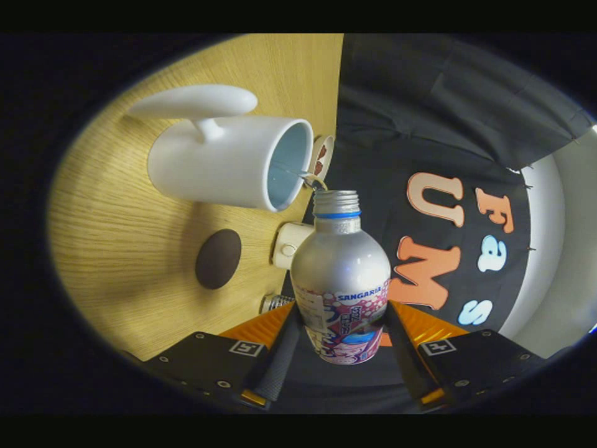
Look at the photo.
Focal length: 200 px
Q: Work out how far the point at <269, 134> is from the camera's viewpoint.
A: Looks like 9.2 centimetres.
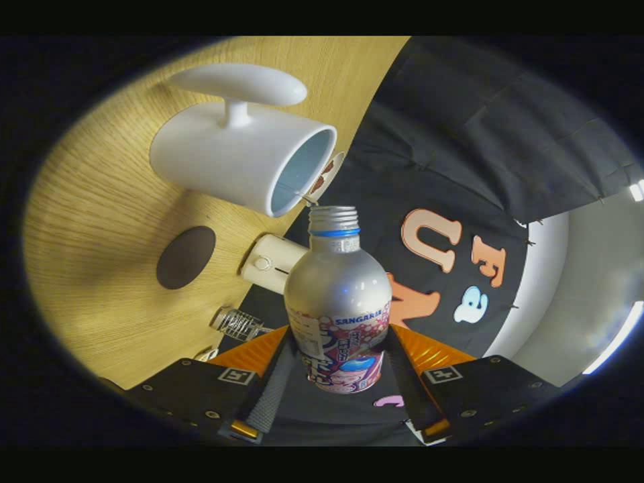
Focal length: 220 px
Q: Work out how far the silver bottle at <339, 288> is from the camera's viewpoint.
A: Looks like 10.2 centimetres.
